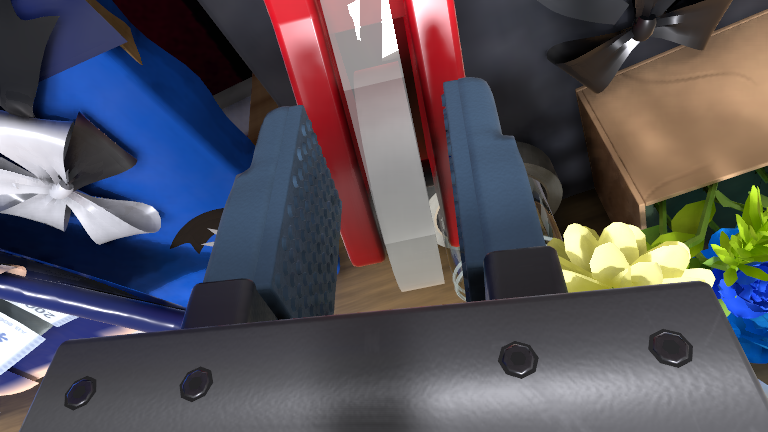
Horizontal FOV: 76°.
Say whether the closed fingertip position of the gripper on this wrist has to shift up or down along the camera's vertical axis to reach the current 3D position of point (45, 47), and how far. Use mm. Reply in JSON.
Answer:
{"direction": "up", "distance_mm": 61}

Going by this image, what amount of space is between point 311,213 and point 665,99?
0.762ft

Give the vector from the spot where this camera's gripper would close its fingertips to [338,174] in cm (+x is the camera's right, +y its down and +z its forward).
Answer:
(-1.9, 0.1, 6.7)

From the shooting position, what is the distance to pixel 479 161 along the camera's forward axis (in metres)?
0.09

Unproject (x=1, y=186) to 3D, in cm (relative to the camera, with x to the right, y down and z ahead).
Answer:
(-21.5, -1.7, 27.6)

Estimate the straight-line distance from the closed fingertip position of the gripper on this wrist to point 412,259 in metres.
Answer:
0.06

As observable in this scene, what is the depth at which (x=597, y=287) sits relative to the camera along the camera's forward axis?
0.522 feet

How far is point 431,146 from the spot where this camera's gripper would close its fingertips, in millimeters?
72

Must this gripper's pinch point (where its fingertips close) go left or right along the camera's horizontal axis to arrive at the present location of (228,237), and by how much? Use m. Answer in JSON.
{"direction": "left", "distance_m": 0.030}

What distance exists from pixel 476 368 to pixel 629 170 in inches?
8.85

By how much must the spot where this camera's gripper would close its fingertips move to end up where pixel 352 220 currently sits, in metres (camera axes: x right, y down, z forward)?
(-0.014, 0.019, 0.082)

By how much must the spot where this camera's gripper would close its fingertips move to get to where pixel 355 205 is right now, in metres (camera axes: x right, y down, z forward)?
(-0.013, 0.013, 0.077)

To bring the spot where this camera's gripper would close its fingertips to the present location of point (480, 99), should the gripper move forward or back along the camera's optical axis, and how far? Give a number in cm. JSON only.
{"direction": "back", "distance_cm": 2.4}

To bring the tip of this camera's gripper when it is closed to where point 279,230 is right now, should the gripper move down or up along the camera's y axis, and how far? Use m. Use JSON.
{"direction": "down", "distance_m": 0.020}

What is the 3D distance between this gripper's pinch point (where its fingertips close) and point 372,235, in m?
0.09

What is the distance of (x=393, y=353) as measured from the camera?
0.07m

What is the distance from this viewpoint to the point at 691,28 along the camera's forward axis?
0.833ft

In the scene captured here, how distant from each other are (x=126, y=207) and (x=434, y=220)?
0.21m

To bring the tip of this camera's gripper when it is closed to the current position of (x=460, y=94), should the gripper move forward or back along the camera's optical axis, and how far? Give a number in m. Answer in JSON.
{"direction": "back", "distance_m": 0.022}

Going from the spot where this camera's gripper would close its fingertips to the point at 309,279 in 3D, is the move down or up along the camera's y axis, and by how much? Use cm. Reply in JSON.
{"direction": "down", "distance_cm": 3.1}
